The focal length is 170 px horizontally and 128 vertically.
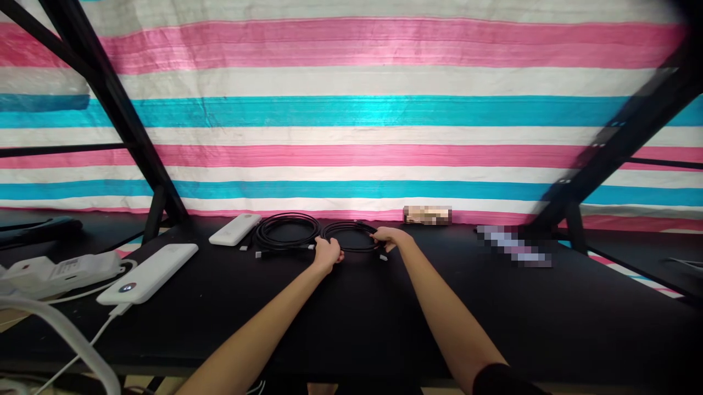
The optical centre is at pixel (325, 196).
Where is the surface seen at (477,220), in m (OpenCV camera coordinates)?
(0.491, 0.101, 0.554)

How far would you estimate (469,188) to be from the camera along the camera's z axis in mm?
502

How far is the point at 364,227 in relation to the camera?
0.505 m

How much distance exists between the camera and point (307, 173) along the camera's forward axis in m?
0.470

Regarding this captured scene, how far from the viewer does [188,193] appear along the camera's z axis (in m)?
0.520

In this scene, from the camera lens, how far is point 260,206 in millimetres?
556

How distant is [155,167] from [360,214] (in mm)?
584

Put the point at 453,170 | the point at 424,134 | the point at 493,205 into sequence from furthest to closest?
the point at 493,205, the point at 453,170, the point at 424,134

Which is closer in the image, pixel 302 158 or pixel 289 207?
pixel 302 158

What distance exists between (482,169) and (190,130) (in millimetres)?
758

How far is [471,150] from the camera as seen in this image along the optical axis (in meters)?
0.438

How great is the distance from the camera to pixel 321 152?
0.438m

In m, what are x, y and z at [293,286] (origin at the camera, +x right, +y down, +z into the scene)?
(-0.049, 0.181, 0.263)

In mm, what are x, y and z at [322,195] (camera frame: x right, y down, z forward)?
(-11, -7, 517)

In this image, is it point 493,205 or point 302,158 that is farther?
point 493,205

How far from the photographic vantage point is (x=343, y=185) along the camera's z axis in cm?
49.9

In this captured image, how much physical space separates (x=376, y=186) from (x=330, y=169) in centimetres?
15.3

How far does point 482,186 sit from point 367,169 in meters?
0.344

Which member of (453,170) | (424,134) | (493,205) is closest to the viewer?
(424,134)

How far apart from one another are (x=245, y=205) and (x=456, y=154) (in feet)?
2.056

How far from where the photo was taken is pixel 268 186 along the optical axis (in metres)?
0.497

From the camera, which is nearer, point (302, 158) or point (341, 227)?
point (302, 158)

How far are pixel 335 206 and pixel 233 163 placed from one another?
0.327 meters
